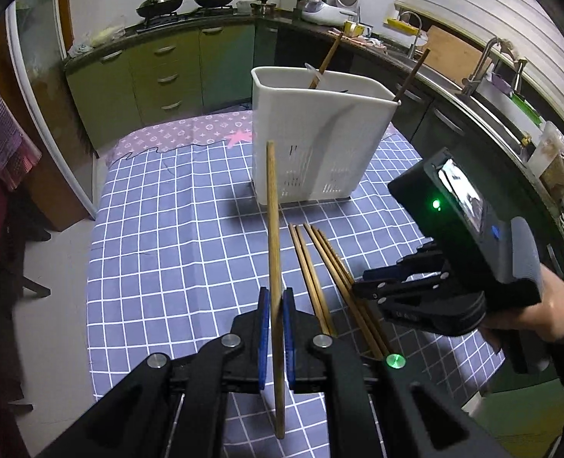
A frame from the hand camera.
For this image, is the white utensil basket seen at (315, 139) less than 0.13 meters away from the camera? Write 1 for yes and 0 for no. 0
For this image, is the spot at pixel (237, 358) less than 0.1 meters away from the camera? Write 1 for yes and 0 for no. 1
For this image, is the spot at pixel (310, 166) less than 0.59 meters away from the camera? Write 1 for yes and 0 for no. 1
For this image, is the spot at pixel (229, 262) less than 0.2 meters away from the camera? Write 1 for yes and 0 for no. 0
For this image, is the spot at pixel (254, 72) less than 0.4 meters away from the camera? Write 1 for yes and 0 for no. 1
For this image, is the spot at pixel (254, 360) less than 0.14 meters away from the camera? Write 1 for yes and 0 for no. 1
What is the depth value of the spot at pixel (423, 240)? Approx. 0.303 meters
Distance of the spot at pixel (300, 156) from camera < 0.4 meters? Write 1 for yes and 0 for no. 1
